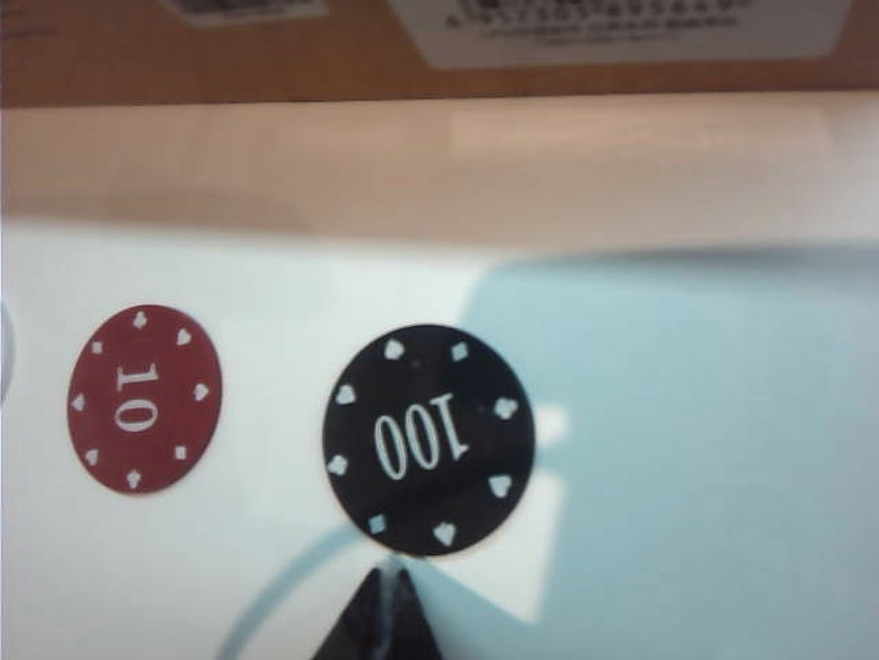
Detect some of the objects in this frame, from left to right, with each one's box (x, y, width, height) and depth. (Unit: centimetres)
brown cardboard box: [3, 0, 876, 106], 12.6 cm
red poker chip: [67, 305, 154, 189], 13.1 cm
black poker chip: [323, 324, 211, 232], 11.0 cm

